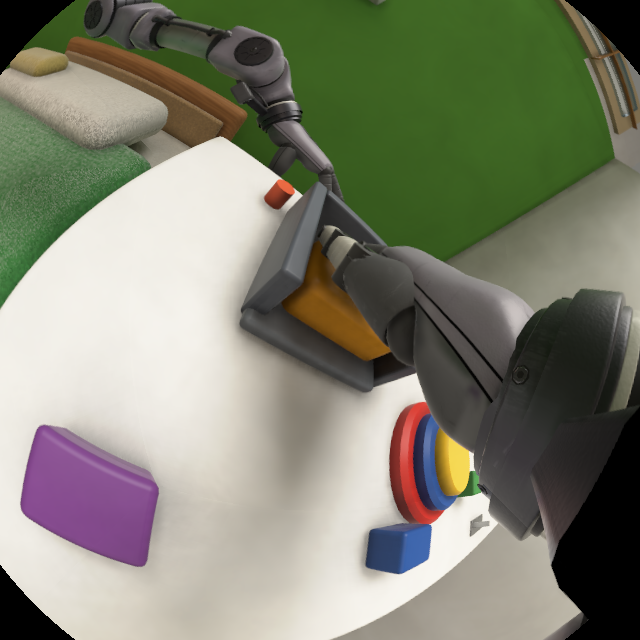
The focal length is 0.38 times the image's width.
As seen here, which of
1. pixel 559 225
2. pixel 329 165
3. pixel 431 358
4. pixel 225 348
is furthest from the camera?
pixel 559 225

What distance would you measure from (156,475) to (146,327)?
0.237 ft

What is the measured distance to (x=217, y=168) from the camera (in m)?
0.19

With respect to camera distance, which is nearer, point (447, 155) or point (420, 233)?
point (447, 155)

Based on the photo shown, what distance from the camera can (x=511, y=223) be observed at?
994 mm

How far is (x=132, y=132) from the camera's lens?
354 millimetres

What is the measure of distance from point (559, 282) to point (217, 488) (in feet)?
4.09

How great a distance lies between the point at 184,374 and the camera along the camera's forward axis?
10.7 cm

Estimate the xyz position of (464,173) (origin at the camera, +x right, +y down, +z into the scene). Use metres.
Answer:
(0.699, -0.708, 0.879)

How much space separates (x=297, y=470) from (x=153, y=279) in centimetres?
13.9

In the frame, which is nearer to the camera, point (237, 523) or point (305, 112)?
point (237, 523)

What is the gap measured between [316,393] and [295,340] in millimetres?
41

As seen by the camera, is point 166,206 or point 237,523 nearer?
point 237,523

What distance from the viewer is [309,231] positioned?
0.485 feet

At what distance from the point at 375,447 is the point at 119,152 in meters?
0.74

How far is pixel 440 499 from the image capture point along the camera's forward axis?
6.26 inches

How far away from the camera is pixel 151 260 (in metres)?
0.12

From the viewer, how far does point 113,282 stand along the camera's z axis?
95 mm

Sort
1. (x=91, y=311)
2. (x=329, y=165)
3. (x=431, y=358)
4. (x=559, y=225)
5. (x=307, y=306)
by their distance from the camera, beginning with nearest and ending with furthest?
1. (x=431, y=358)
2. (x=91, y=311)
3. (x=307, y=306)
4. (x=329, y=165)
5. (x=559, y=225)

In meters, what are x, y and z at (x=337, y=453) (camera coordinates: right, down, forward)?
(0.012, 0.093, 0.151)

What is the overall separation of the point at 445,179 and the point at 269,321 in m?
1.22

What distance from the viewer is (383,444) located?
0.612ft

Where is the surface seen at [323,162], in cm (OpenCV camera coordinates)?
(0.4, -20.2, 26.6)
